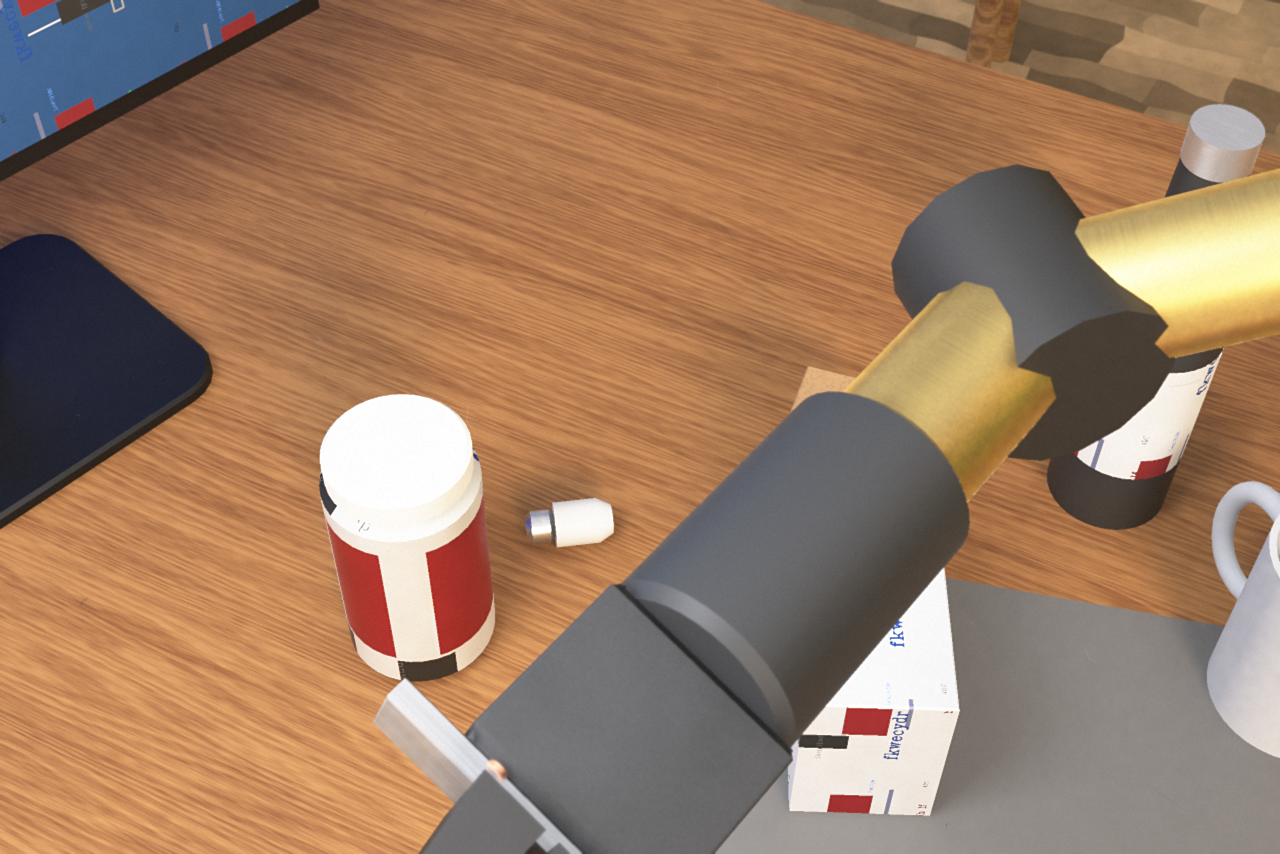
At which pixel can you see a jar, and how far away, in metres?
(408, 536), 0.694 metres

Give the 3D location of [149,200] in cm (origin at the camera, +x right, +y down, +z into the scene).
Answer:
(-29.2, -13.5, 100.1)

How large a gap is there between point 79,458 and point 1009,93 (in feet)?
2.01

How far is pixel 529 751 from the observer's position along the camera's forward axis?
0.35 m

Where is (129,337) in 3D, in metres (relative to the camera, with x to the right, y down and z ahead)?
(-0.277, -0.049, 0.912)

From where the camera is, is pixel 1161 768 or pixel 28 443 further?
pixel 28 443

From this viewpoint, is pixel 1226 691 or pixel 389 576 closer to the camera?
pixel 389 576

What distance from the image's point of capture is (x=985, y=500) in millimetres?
855

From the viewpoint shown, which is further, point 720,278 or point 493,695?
point 720,278

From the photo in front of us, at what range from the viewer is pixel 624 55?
109.8cm

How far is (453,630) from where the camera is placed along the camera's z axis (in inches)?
29.64

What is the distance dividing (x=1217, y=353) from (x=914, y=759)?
0.23 m

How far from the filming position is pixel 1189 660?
791 millimetres

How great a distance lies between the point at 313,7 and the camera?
91.7 cm

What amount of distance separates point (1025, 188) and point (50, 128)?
556 millimetres

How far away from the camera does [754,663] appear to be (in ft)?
1.17

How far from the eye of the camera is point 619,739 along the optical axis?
0.35 meters

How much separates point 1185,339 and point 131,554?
56.5 cm
